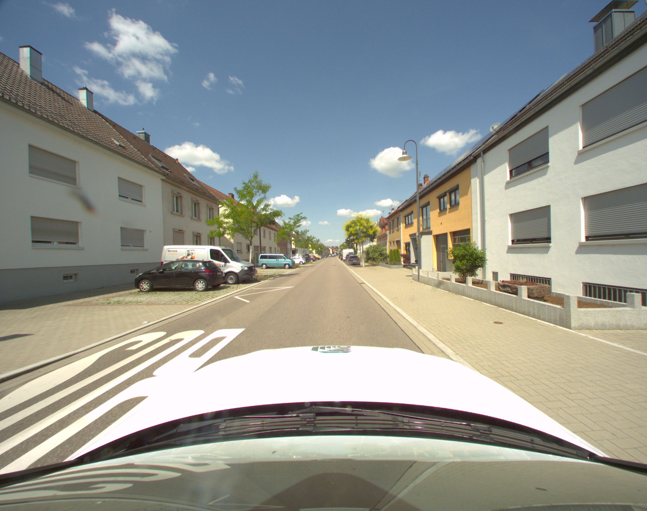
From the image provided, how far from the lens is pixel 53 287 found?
34.2ft

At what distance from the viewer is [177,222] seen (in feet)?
62.8

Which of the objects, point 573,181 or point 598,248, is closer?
point 598,248

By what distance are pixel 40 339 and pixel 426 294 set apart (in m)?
10.3

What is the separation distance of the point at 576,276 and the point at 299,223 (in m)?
28.1

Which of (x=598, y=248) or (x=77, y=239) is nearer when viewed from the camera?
(x=598, y=248)

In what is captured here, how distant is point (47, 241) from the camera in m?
10.4

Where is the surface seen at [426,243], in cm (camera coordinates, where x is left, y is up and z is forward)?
(-813, 82, 1994)

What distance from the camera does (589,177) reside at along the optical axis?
291 inches

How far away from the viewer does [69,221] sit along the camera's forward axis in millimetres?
11181

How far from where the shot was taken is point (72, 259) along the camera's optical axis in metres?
11.2

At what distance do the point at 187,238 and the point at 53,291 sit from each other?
1020 centimetres

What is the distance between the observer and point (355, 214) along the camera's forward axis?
28.7m

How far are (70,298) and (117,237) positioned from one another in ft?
14.0

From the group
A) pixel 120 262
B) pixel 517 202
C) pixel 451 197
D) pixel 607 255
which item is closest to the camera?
pixel 607 255

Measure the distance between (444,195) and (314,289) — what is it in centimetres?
1253

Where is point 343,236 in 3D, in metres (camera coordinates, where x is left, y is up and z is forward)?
(-1.78, 2.02, 28.14)

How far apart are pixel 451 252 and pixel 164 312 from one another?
36.1ft

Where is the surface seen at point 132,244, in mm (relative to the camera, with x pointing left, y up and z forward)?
(11973, 576, 14847)

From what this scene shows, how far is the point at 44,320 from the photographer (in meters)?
6.95

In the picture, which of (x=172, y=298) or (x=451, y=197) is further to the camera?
(x=451, y=197)

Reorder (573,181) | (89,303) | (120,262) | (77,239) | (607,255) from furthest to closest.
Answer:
(120,262)
(77,239)
(89,303)
(573,181)
(607,255)

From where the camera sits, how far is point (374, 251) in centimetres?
4000
